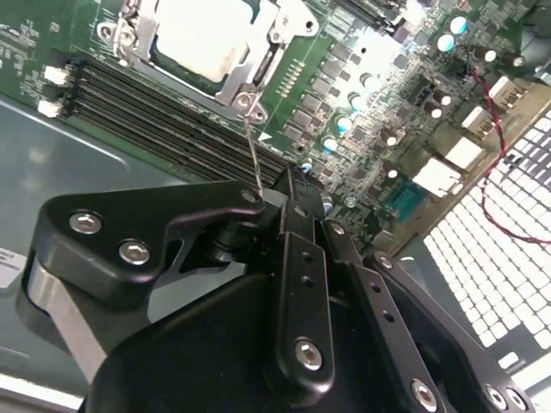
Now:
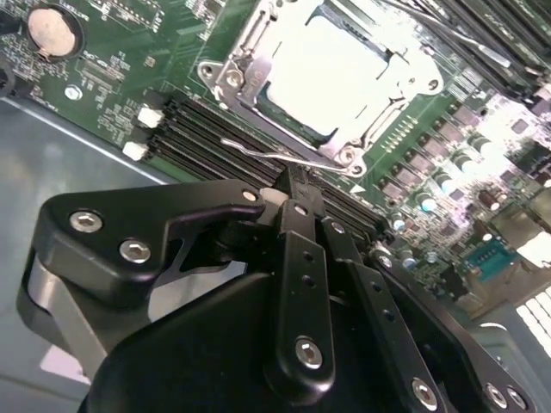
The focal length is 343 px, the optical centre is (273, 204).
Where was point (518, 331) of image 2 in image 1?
[423, 258]
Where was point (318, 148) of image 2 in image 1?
[215, 96]
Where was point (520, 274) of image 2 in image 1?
[428, 207]
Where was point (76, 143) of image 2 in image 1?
[0, 107]
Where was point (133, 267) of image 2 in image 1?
on the gripper
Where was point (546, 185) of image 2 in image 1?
[433, 115]
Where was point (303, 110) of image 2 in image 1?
[193, 60]
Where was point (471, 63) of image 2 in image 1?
[339, 2]
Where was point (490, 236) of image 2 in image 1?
[395, 172]
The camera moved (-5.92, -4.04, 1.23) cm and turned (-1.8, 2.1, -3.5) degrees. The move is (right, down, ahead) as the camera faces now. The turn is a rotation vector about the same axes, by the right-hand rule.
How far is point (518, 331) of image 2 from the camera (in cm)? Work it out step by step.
Same point in image 1: (423, 258)
Lens distortion: small
Corrected for the turn = (423, 258) rotated by (1.8, -2.1, 3.5) degrees = (404, 255)
Disparity in x = 404 - 518 = -114 px
Pixels from centre = 404 - 273 = 131 px
Depth = (focal length * move right - pixels from centre * move ahead) / disparity = (343 * (-5.92) - 131 * 1.23) / (-114) = (-2030.56 - 161.13) / (-114) = -2191.69 / (-114) = 19.2 cm
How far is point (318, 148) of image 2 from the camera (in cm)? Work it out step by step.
Same point in image 1: (215, 96)
Lens distortion: small
Corrected for the turn = (215, 96) rotated by (1.8, -2.1, 3.5) degrees = (208, 79)
Disparity in x = 208 - 318 = -110 px
Pixels from centre = 208 - 273 = -65 px
Depth = (focal length * move right - pixels from centre * move ahead) / disparity = (343 * (-5.92) - (-65) * 1.23) / (-110) = (-2030.56 - (-79.95)) / (-110) = -1950.61 / (-110) = 17.7 cm
